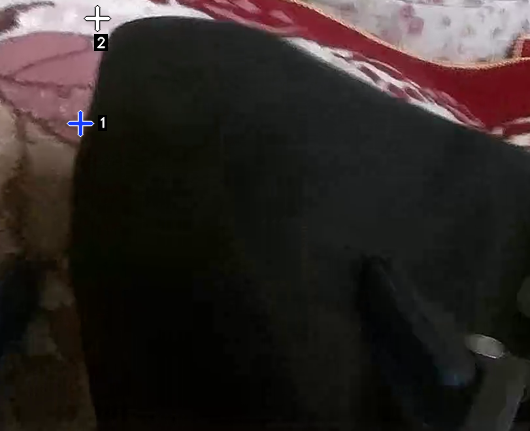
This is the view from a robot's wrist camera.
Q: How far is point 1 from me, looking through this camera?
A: About 13.5 cm
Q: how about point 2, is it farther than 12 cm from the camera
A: Yes
